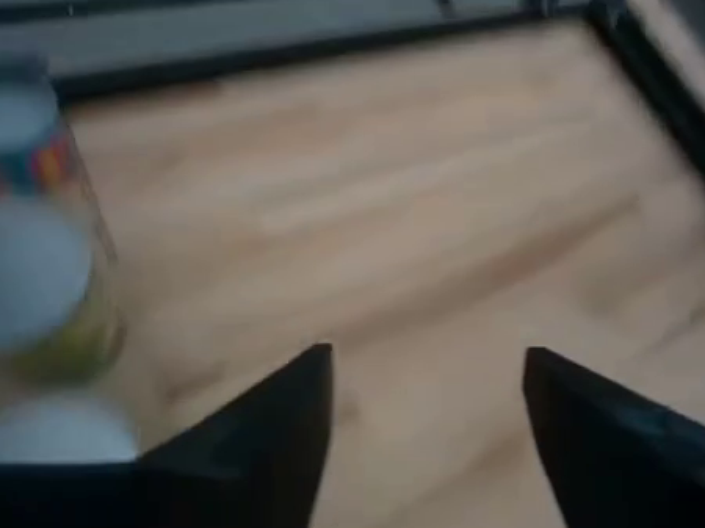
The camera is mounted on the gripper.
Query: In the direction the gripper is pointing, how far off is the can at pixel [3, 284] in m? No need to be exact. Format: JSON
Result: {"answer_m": 0.10}
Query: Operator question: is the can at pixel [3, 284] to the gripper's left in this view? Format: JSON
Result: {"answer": true}
